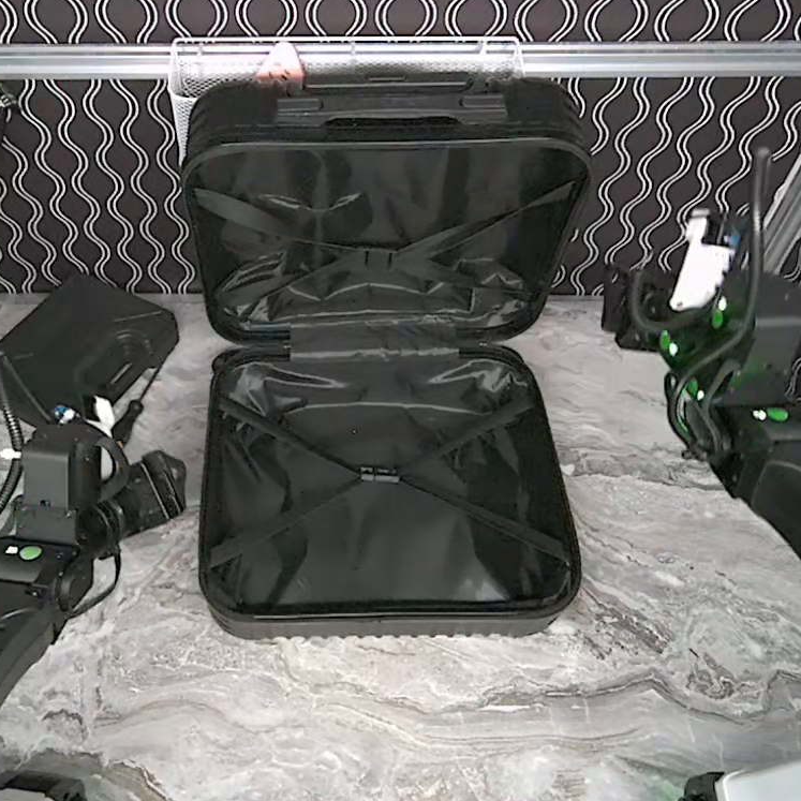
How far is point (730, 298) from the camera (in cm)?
61.8
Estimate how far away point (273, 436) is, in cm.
97.4
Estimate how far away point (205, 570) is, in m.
0.845
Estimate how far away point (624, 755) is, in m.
0.822
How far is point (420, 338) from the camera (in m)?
1.059
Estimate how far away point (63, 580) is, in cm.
60.6
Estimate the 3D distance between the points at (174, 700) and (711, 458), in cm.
58.5
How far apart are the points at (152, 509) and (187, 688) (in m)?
0.238
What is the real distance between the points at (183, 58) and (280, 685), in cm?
71.6
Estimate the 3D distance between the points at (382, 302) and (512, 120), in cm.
35.5
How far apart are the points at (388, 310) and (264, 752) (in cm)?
55.1
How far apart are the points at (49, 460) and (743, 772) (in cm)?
61.4
